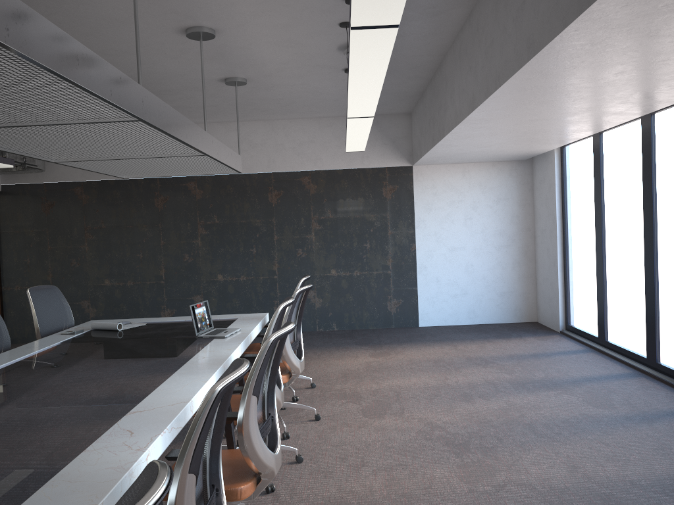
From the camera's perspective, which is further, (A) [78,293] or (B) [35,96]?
(A) [78,293]

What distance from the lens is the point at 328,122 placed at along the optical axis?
9.12 m

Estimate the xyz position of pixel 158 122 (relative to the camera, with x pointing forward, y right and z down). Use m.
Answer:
(3.67, -1.12, -0.82)

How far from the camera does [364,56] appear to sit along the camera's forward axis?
287 centimetres

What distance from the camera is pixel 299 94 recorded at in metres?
7.47

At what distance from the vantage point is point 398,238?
9.18m

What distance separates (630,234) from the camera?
6288mm

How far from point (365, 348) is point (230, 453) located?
480cm

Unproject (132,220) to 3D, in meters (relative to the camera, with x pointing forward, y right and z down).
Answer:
(9.22, -3.23, -0.50)

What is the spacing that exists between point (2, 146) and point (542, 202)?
7.11 m

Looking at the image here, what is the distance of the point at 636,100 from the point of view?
4.75 m

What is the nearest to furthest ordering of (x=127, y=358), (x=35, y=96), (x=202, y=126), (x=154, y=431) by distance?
(x=154, y=431)
(x=35, y=96)
(x=127, y=358)
(x=202, y=126)

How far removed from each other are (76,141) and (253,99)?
12.5ft

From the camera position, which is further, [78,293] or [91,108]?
[78,293]

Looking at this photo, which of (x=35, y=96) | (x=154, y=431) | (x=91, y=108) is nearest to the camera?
(x=154, y=431)

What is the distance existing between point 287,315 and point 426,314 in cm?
502

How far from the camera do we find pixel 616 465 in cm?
377

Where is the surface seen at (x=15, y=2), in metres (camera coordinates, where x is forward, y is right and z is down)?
(2.07, -1.14, -0.89)

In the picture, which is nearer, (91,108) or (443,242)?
(91,108)

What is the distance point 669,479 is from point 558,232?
5051 millimetres

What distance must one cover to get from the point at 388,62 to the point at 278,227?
250 inches

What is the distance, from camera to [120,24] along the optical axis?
4.75 metres

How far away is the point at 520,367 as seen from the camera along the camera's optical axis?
6.38 m
